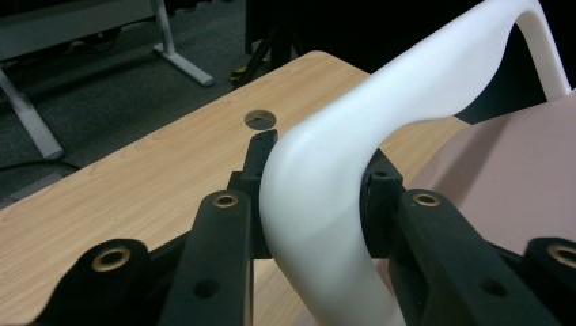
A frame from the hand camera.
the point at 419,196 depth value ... 0.08m
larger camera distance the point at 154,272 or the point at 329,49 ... the point at 329,49
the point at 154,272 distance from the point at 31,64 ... 2.15m
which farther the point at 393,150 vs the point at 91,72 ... the point at 91,72
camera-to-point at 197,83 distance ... 1.61m
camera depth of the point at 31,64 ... 1.61m
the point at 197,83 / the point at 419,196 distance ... 1.68m
